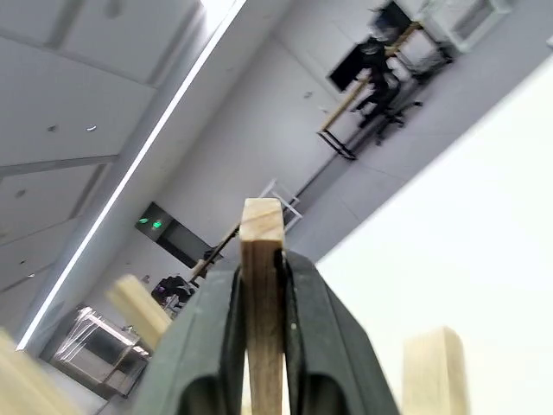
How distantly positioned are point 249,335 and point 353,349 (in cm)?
3.7

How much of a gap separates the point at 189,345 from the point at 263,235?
35 mm

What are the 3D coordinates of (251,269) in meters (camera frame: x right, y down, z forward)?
(-0.006, 0.012, 0.078)

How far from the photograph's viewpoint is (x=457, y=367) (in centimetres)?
17.8

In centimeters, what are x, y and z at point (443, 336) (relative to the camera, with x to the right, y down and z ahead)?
(12.4, 7.8, 19.1)

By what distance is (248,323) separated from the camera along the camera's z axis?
8.2cm

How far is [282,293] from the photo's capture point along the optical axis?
0.079 meters

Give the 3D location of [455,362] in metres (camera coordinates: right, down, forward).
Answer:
(0.127, 0.092, 0.181)

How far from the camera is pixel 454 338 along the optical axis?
19.2 centimetres

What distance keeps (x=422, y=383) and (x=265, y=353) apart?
0.158 metres

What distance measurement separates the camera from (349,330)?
0.062 metres

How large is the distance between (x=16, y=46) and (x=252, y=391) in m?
2.401

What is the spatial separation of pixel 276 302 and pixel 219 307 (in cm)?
2.1

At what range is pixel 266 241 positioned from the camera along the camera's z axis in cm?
7.7

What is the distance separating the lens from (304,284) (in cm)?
7.2

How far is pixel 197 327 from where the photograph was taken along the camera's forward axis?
0.061 m

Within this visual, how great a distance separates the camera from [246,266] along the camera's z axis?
3.07 inches
